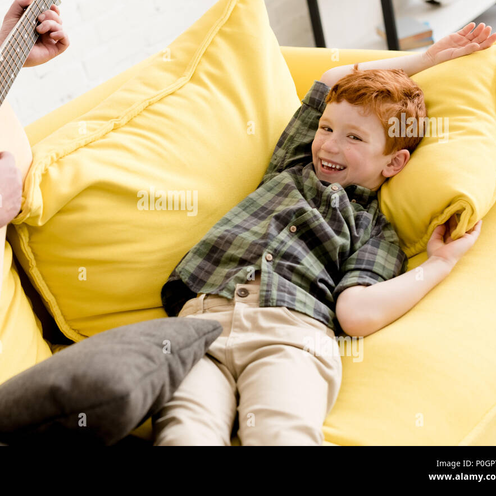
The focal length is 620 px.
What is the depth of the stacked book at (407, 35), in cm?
276.0
